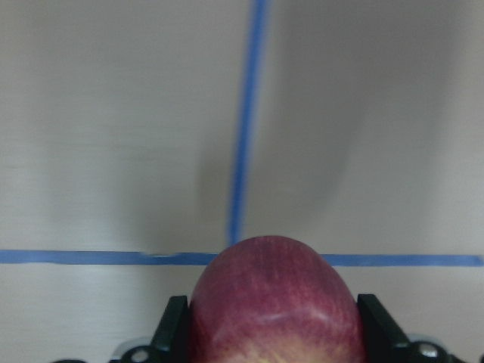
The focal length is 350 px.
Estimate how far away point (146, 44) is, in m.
0.224
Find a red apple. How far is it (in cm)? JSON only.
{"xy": [269, 302], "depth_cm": 12.9}
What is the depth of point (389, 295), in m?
0.289
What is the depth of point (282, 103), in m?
0.243
